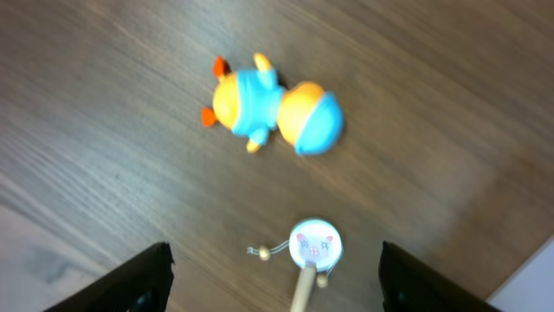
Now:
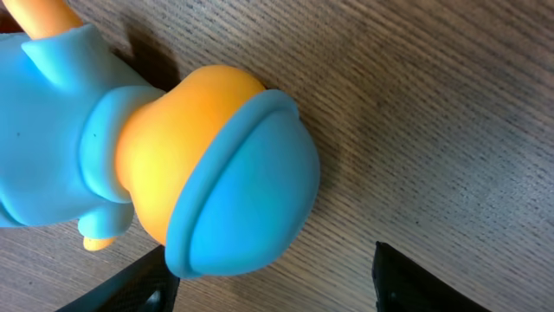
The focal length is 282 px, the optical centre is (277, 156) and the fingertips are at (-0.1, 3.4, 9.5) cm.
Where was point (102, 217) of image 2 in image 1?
[263, 134]
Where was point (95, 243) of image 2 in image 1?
[255, 146]
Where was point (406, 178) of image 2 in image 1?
[373, 135]
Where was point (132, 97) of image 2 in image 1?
[282, 91]
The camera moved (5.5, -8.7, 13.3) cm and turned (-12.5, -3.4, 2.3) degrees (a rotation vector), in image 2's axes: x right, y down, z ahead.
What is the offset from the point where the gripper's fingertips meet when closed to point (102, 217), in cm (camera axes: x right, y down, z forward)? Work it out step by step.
Same point in image 1: (263, 134)
Lens distortion: small
With the camera's turn undone = (263, 134) rotated by (12.5, 3.4, -2.3) degrees = (277, 70)
Disparity in x = 277 - 102 = 175 px
Pixels from centre = 277 - 277 = 0 px
Depth = (focal length * move right - pixels from centre * move ahead) / disparity = (282 * 5.5 - 0 * 13.3) / 175 = (1551 - 0) / 175 = 1551 / 175 = 8.9 cm
Right of the camera = (x - centre x) * depth / focal length = (102 - 277) * 8.9 / 282 = -5.5 cm
Down from the camera = (y - centre y) * depth / focal length = (217 - 156) * 8.9 / 282 = 1.9 cm
Offset = (right, down, depth) - fingertips = (-5.5, 1.9, 8.9) - (-0.1, 3.4, 9.5) = (-5.4, -1.5, -0.6) cm
Between the fingers? no
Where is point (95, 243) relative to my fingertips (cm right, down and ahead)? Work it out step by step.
Same point in image 1: (255, 146)
Lens distortion: small
With the camera's turn undone = (255, 146) rotated by (12.5, 3.4, -2.3) degrees = (270, 84)
Disparity in x = 270 - 95 = 175 px
Pixels from centre = 270 - 277 = -7 px
Depth = (focal length * move right - pixels from centre * move ahead) / disparity = (282 * 5.5 - (-7) * 13.3) / 175 = (1551 - (-93.1)) / 175 = 1644.1 / 175 = 9.4 cm
Right of the camera = (x - centre x) * depth / focal length = (95 - 277) * 9.4 / 282 = -6.1 cm
Down from the camera = (y - centre y) * depth / focal length = (243 - 156) * 9.4 / 282 = 2.9 cm
Offset = (right, down, depth) - fingertips = (-6.1, 2.9, 9.4) - (-0.1, 3.4, 9.5) = (-6.0, -0.5, -0.1) cm
Between the fingers? no
